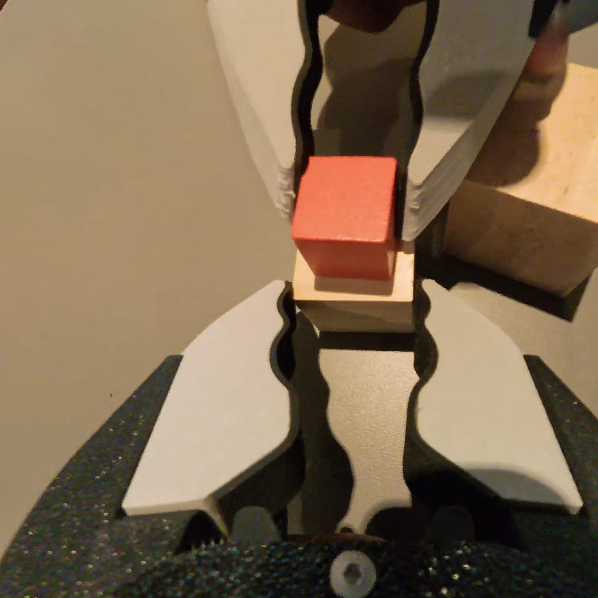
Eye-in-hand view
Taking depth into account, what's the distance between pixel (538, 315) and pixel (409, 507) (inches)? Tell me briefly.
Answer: The actual distance between pixel (538, 315) and pixel (409, 507) is close to 3.4 inches.
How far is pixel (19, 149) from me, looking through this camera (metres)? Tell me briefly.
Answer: Pixel (19, 149) lies at roughly 0.248 metres from the camera.
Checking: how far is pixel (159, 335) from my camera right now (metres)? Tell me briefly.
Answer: From the viewpoint of this photo, pixel (159, 335) is 0.179 metres away.
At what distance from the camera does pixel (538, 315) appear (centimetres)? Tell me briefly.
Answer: Pixel (538, 315) appears at a camera distance of 13.3 centimetres.
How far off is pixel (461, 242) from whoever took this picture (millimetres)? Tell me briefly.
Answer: Pixel (461, 242) appears at a camera distance of 137 millimetres.
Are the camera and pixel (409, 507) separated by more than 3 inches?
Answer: yes
